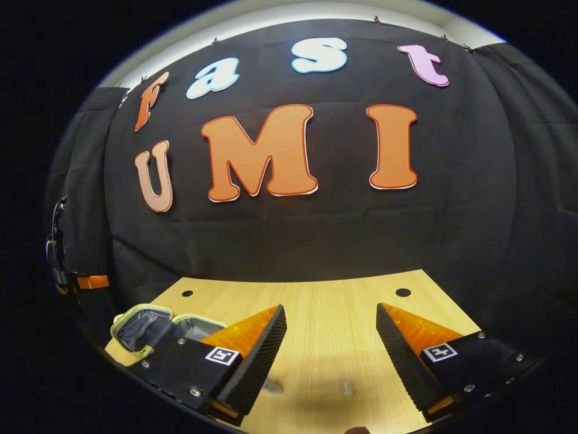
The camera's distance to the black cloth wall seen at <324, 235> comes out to 62.7 cm.
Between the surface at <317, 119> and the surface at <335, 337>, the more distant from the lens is the surface at <317, 119>.
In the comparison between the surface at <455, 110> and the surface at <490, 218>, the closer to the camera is the surface at <455, 110>.
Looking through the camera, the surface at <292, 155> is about 54.3 cm away.
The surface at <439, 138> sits 44.5 cm from the camera.
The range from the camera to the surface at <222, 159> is 57.6 cm.
